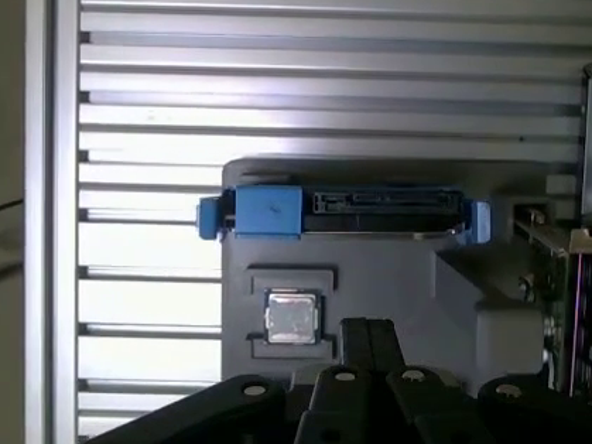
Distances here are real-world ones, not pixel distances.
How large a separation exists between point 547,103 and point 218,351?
281mm

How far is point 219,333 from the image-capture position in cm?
39.1

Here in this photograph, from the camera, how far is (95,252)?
1.281ft

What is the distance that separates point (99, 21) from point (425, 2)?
0.719 ft

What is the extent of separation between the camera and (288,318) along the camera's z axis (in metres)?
0.368

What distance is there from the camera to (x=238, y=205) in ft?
0.724

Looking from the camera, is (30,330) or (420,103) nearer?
(420,103)

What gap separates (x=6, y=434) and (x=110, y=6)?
119.9 centimetres

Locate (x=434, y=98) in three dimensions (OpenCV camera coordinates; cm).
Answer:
(9.3, -8.3, 36.7)

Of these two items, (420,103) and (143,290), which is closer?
(420,103)

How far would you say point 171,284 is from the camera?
390mm

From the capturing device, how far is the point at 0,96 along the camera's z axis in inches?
47.29

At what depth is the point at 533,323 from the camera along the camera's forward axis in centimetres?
23.5

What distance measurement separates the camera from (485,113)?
36.6 cm

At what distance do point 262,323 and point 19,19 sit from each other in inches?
43.16

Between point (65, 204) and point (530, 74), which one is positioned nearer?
point (530, 74)

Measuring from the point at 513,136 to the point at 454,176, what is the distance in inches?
1.93

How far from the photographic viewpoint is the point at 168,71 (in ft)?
1.227

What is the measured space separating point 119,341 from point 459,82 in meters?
0.292

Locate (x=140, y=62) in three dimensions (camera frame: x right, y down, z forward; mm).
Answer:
(-104, -107, 374)

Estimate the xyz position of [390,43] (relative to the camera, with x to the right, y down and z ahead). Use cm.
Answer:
(6.3, -12.0, 36.4)

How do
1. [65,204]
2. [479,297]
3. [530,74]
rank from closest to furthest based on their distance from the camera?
[479,297] → [530,74] → [65,204]

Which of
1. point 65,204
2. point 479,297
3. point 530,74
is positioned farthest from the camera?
point 65,204
